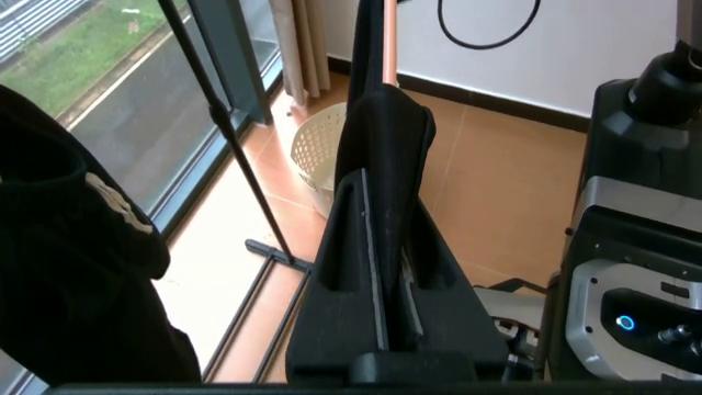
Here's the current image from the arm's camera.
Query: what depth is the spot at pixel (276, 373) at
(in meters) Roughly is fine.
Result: 1.1 m
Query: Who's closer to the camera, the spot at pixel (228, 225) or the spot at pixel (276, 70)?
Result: the spot at pixel (228, 225)
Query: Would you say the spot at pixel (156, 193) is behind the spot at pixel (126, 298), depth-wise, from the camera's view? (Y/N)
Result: Y
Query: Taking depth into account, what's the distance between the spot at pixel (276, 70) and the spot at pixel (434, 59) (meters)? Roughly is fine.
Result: 0.8 m
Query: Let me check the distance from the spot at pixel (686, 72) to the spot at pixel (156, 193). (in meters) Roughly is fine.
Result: 1.6 m
